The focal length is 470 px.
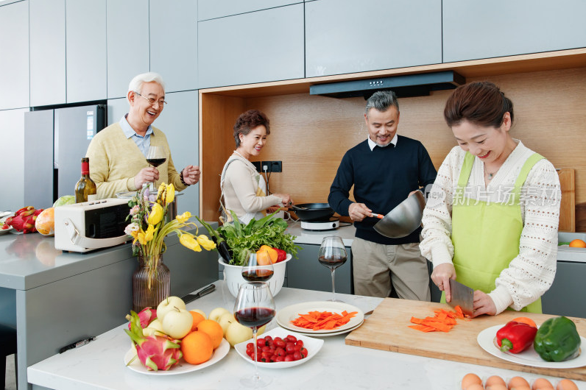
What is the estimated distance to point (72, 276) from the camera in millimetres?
1207

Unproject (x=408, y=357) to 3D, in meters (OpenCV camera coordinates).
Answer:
(0.27, 0.38, 1.11)

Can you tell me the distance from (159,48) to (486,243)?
8.81 feet

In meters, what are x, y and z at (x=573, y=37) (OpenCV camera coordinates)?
(1.32, -0.74, 2.21)

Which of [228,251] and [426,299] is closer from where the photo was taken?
[228,251]

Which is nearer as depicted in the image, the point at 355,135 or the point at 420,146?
the point at 420,146

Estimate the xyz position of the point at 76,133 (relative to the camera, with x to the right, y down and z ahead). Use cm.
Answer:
(-163, -46, 354)

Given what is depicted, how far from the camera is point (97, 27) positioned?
11.7ft

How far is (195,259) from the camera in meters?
1.71

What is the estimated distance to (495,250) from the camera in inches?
58.0

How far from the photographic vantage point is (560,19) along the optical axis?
2.23 meters

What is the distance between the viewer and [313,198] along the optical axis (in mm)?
3398

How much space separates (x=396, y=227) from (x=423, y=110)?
1177mm

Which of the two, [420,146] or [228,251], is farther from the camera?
[420,146]

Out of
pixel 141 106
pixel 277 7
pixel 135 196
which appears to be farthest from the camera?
pixel 277 7

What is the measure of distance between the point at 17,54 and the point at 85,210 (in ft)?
11.0

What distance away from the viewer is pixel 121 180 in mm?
2070

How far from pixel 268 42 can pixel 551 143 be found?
177 centimetres

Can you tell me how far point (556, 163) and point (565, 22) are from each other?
2.62 feet

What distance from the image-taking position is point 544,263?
134 centimetres

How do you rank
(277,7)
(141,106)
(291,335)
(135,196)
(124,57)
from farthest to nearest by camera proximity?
1. (124,57)
2. (277,7)
3. (141,106)
4. (135,196)
5. (291,335)

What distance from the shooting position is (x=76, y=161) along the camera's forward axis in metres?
3.54

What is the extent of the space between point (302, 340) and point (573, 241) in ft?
6.09
